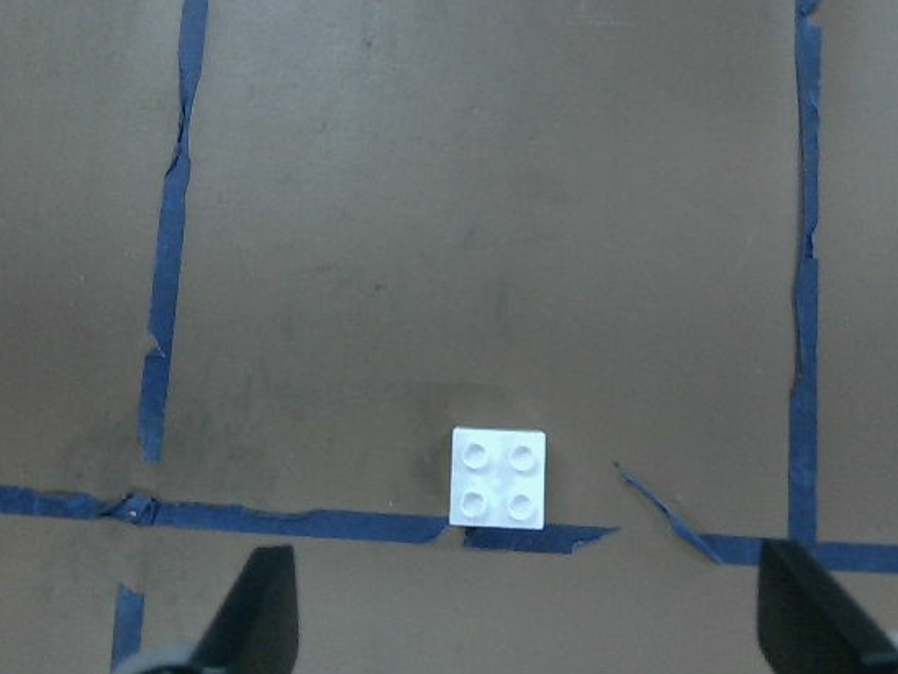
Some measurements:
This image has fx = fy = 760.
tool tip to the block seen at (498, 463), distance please 9.7 centimeters
